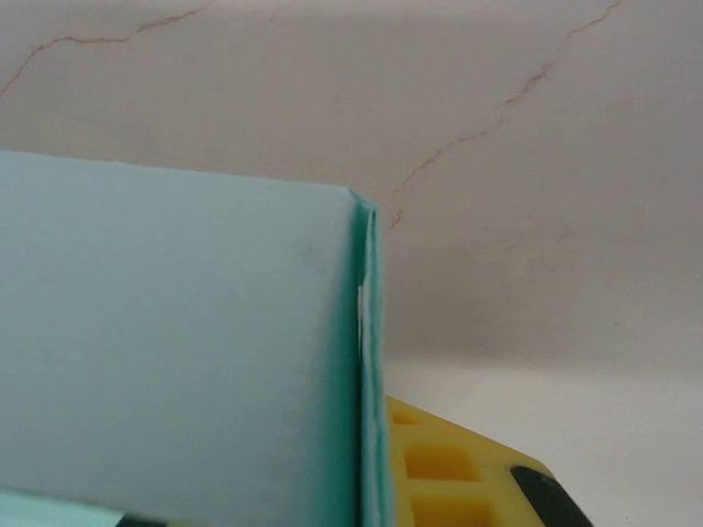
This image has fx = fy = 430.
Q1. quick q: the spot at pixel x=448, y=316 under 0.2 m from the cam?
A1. yes

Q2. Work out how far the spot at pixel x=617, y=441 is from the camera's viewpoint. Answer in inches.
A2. Depth: 5.1 in.

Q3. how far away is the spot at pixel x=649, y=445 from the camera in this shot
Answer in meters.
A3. It's 0.128 m away.

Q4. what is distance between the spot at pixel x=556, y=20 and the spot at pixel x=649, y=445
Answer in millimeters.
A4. 135 mm or so.

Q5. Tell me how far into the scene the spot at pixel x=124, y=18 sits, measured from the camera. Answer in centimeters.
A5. Depth: 16.4 cm.

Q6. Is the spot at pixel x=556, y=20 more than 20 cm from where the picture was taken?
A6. no

